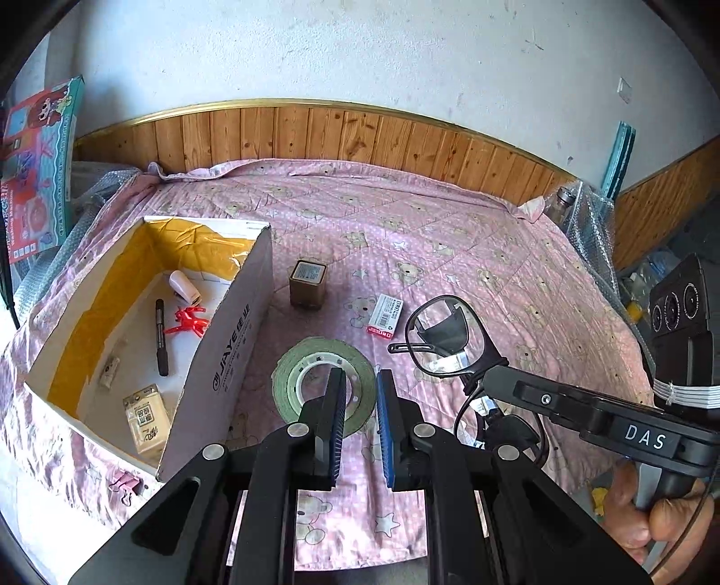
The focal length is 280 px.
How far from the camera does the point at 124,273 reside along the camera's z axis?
292 millimetres

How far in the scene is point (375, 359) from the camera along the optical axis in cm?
36.1

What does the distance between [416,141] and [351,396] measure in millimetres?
755

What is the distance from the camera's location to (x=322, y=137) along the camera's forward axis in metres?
0.64

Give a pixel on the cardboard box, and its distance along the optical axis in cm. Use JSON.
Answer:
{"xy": [234, 342], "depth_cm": 26.0}

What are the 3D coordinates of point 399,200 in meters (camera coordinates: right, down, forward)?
(0.107, -0.278, 0.698)

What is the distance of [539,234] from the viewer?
29.18 inches

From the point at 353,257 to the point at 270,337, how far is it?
21.9 cm

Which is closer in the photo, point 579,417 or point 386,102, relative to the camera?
point 579,417

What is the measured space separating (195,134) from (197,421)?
2.481 feet

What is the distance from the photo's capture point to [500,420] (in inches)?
5.57

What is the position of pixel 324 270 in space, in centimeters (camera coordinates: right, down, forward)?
(-5.0, -5.0, 39.2)

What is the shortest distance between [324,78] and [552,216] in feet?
2.71

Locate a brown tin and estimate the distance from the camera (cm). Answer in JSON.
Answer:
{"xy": [308, 281], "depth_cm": 37.2}

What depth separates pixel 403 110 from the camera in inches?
23.80

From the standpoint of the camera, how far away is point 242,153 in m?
0.64

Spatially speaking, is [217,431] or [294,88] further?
[294,88]

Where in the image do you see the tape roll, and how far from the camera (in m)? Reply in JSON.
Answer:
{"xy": [288, 374], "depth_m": 0.120}

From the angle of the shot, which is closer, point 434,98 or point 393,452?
point 393,452

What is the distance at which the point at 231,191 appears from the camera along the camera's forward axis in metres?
0.59
